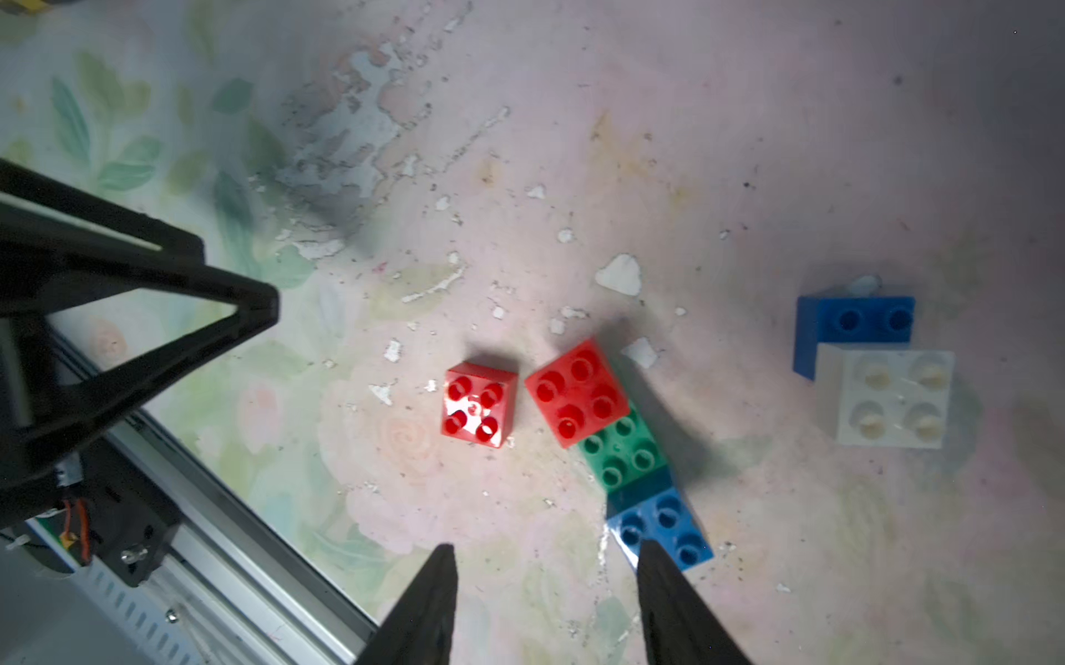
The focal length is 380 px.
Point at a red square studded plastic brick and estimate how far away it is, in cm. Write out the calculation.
Pixel: (578, 395)
Edges: (558, 359), (599, 429)
Apparent size = √((599 − 558)² + (429 − 359)²) = 81 px
Actual size ≈ 3.3 cm
Depth = focal length × actual size / apparent size = 380 × 3.3 / 81 = 15.5 cm
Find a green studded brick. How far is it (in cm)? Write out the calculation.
Pixel: (623, 453)
Edges: (590, 466), (650, 433)
Apparent size = √((650 − 590)² + (466 − 433)²) = 68 px
Actual size ≈ 3.0 cm
Depth = focal length × actual size / apparent size = 380 × 3.0 / 68 = 16.8 cm
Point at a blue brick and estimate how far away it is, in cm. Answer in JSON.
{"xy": [830, 320], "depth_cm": 14.4}
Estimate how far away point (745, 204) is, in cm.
16.3
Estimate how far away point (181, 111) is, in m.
0.212
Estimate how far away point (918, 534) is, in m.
0.167
